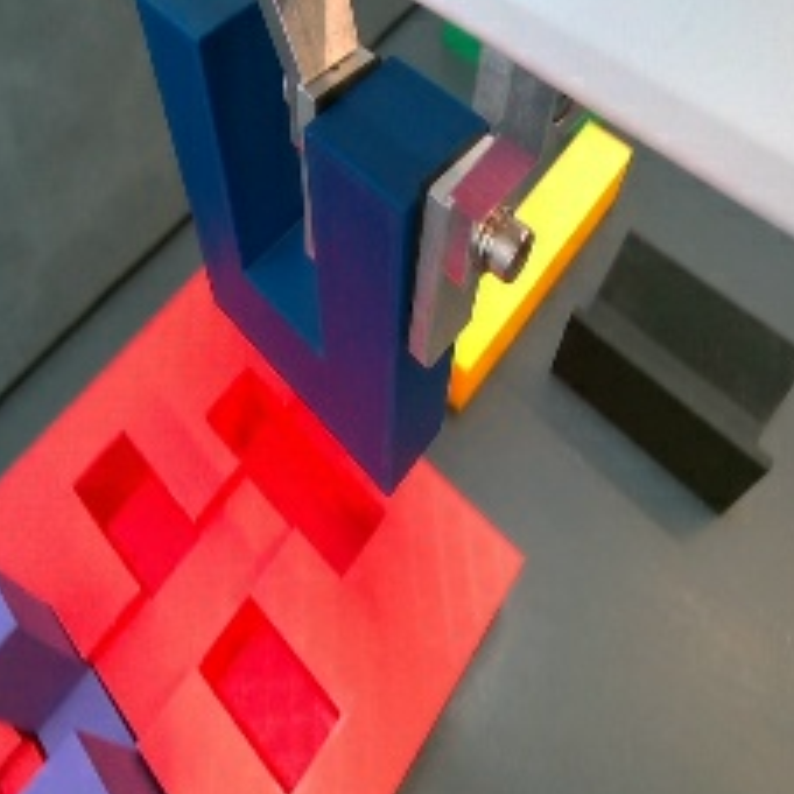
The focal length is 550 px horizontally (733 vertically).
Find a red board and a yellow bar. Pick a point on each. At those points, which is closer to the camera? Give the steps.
Red board: pixel (281, 638), depth ≈ 26.3 cm
Yellow bar: pixel (575, 194), depth ≈ 38.4 cm
Depths: 26.3 < 38.4
Closer to the camera: red board
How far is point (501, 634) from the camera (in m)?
0.304
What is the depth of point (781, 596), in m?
0.306
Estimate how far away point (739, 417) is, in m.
0.343
